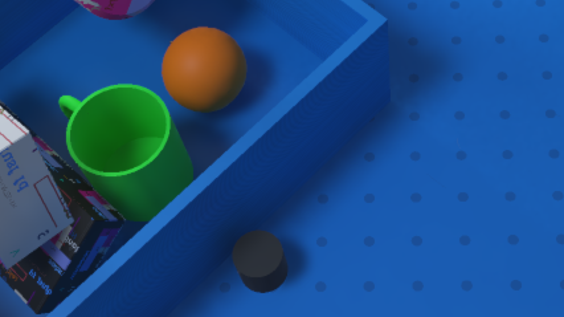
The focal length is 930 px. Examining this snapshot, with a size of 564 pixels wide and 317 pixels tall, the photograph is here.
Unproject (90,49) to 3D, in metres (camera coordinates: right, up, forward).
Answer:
(-0.176, 0.100, 0.879)

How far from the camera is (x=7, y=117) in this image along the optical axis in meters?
0.659

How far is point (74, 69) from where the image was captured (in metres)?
0.871

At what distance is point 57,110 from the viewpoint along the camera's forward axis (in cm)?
85.2

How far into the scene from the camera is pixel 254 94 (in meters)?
0.835

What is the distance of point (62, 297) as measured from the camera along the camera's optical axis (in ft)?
2.428

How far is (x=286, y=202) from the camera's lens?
0.785 metres

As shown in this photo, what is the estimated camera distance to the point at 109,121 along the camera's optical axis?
786 millimetres

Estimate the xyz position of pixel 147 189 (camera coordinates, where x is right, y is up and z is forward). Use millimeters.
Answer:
(-106, -24, 744)

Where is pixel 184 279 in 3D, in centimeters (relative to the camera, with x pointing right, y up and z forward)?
(-7.6, -9.4, 73.3)

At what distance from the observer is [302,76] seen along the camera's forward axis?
2.749 ft

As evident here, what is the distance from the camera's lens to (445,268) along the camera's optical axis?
74.0 cm
